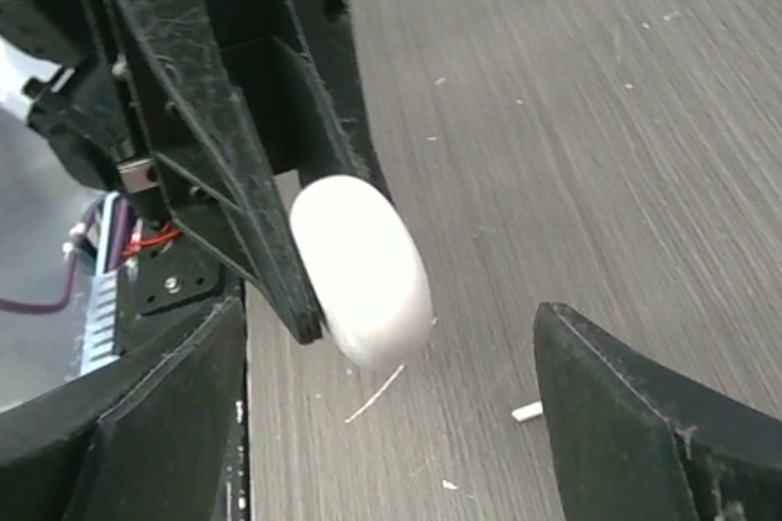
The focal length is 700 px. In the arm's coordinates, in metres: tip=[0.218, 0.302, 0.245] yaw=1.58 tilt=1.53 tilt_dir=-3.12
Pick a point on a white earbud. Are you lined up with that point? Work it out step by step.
White earbud: at (354, 239)
Going straight down, the gripper lands at: (395, 326)
Offset right in the image: about -0.006 m
Offset up in the image: about 0.016 m
Image right, in the arm's axes = (cos(yaw), sin(yaw)) = (cos(1.58), sin(1.58)) = (-0.009, 1.000)
Image up, in the arm's axes = (-sin(yaw), cos(yaw)) = (-1.000, -0.009)
Move = offset right * image right + offset up * image up = -0.006 * (-0.009, 1.000) + 0.016 * (-1.000, -0.009) = (-0.016, -0.006) m
New position = tip + move = (0.218, 0.302) + (-0.016, -0.006) = (0.202, 0.296) m
Distance to move = sqrt((-0.016)^2 + (-0.006)^2) = 0.017 m
Lined up (within 0.02 m)? 0.017 < 0.02, so yes
